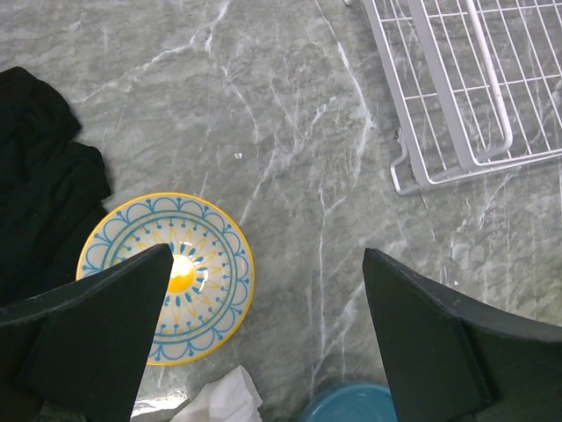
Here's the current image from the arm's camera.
(1) As seen from the wrist camera, should the black patch like dark cloth seen at <54, 182> be pushed left or right so that it lines up with the gripper?
Solution: right
(2) The black patch like dark cloth seen at <54, 182> is the goal: which vertical direction on screen gets the patterned bowl seen at <209, 294> there?
Solution: up
(3) To open up space between the gripper and the patterned bowl seen at <209, 294>, which way should the gripper move sideways?
Solution: right
(4) Determine whether a 1in forward translation of the gripper moves the fingertips beyond the point level with the patterned bowl seen at <209, 294>.
Solution: No
